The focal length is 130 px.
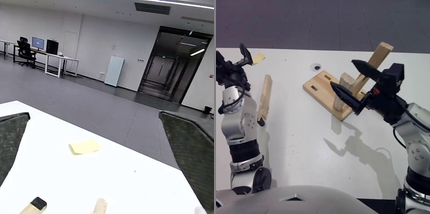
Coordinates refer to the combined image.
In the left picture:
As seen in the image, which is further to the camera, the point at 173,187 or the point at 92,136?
the point at 92,136

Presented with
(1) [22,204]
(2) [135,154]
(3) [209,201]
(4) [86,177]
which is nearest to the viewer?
(3) [209,201]

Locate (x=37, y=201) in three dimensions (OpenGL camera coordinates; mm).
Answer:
(-120, -165, -226)

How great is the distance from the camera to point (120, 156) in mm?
416

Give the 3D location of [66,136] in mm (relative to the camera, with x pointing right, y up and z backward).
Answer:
(-133, -97, -441)

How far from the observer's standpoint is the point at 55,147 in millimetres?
376

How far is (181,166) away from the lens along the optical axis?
75 millimetres

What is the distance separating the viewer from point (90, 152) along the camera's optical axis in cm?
39.4

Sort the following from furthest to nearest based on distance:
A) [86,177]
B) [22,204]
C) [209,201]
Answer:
[86,177] > [22,204] > [209,201]

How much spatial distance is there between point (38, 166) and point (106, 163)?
0.17m

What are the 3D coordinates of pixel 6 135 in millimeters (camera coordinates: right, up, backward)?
(-54, -15, -71)

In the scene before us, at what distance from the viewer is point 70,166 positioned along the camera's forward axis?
326 mm

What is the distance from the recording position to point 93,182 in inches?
11.72

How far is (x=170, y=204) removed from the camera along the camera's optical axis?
0.979 feet

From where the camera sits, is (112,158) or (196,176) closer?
(196,176)

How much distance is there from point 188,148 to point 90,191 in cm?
26.8

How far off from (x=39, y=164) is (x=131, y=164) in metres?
0.25

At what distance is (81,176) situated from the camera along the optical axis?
0.30 metres

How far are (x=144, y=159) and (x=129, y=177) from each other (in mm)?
116

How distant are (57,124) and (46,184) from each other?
10.24 inches

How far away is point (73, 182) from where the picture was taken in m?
0.29

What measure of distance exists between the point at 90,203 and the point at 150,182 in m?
0.17

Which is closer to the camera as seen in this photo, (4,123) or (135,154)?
(4,123)
